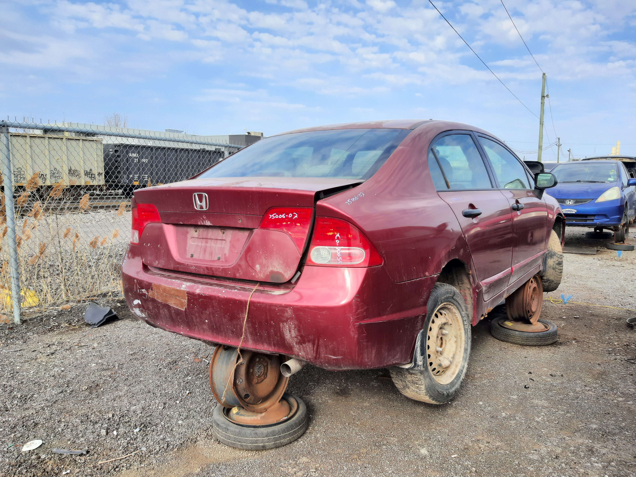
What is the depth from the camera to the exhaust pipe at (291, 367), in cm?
205.0
